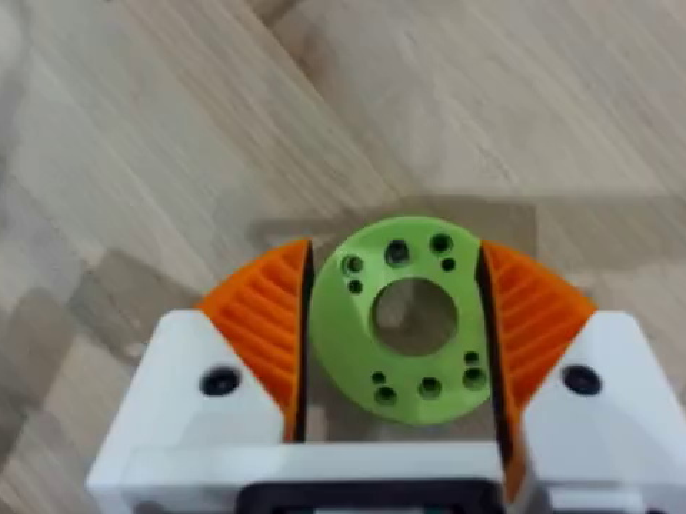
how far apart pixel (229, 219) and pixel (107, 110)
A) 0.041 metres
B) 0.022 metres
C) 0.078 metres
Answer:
C)
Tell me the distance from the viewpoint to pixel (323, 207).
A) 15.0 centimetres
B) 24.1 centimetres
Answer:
B)
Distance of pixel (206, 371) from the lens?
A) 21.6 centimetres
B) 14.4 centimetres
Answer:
B)
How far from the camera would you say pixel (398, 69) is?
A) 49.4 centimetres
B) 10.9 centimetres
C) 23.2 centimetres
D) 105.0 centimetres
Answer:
C)
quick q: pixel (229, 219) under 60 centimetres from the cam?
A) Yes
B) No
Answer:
A)
